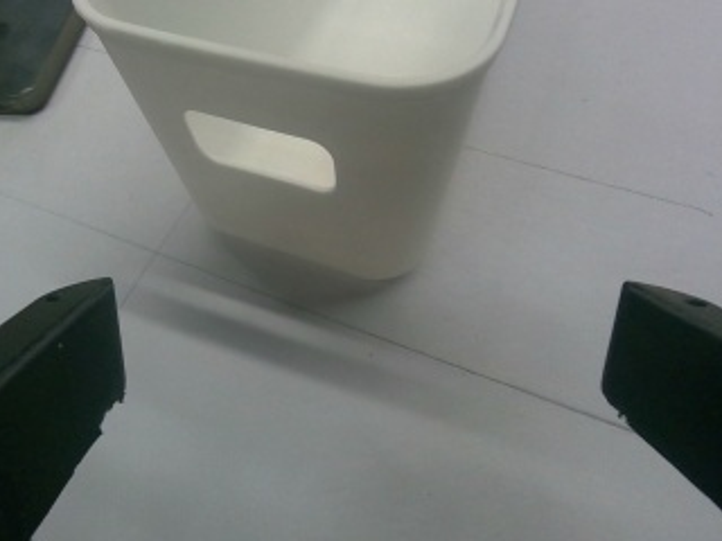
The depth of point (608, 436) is 15.9 cm.
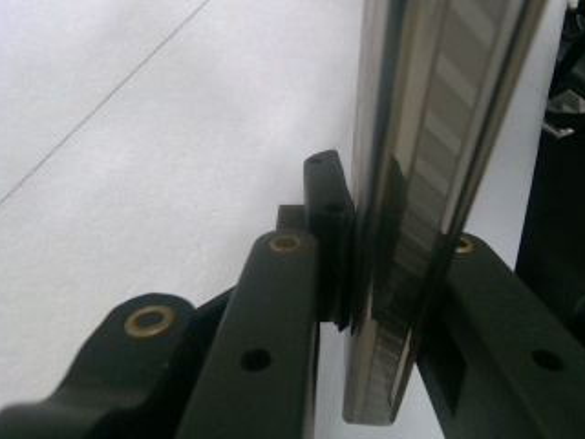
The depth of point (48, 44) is 16.7 cm.
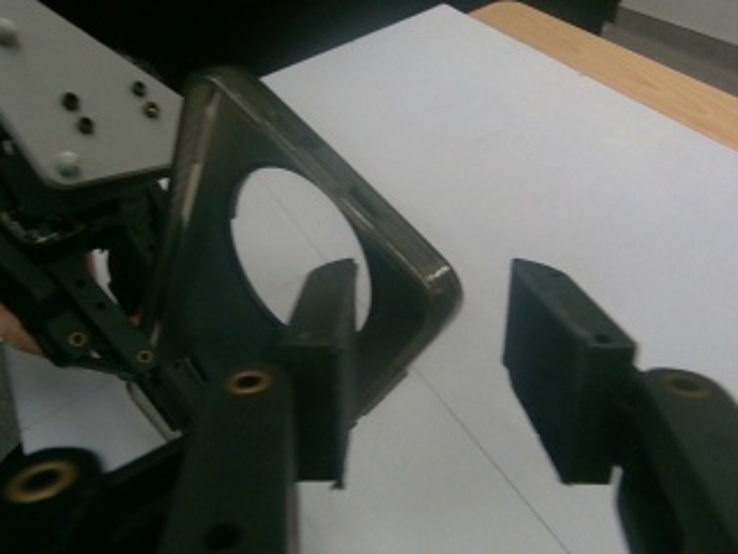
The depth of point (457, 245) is 33.6 cm.
